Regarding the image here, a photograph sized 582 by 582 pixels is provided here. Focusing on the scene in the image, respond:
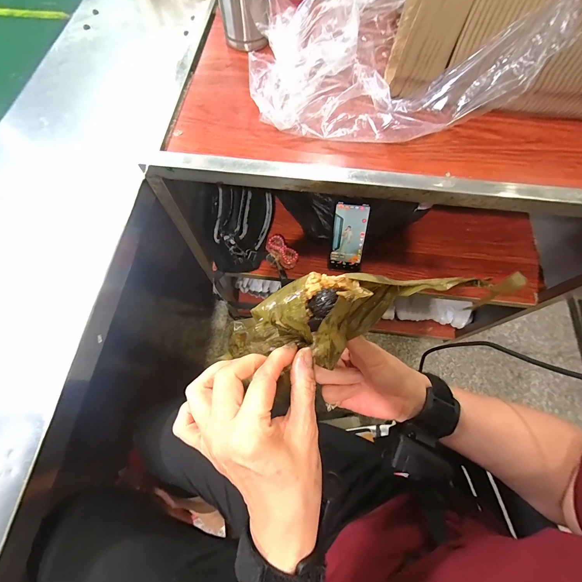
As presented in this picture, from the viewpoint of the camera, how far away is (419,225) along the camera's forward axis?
724 mm

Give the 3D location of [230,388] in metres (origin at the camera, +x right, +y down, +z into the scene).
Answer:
(-0.041, 0.066, 0.194)

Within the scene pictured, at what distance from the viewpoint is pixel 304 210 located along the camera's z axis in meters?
0.658

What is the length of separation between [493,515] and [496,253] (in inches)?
22.39

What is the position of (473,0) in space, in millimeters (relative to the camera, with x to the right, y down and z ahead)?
(205, -326, 327)

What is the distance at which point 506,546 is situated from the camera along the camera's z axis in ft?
0.719

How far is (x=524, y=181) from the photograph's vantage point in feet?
1.284

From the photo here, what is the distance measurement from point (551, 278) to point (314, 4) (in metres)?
0.780

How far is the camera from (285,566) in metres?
0.175

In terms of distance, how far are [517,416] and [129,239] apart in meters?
0.508

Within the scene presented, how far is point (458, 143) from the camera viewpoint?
0.417 meters

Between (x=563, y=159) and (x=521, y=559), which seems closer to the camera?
(x=521, y=559)

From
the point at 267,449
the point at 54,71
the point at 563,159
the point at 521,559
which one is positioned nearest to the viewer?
the point at 267,449

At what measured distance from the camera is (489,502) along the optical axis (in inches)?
13.81

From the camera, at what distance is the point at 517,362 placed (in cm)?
104.7

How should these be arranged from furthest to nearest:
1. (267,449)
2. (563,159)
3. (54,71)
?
1. (54,71)
2. (563,159)
3. (267,449)

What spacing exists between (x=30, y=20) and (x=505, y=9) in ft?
2.861

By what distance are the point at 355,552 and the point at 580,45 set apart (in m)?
0.621

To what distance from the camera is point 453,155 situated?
40.7 cm

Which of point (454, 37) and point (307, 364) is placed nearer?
point (307, 364)

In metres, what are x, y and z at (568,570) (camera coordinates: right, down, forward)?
(0.172, 0.174, 0.180)

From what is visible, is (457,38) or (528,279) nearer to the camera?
(457,38)

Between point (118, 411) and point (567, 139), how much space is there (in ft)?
4.145
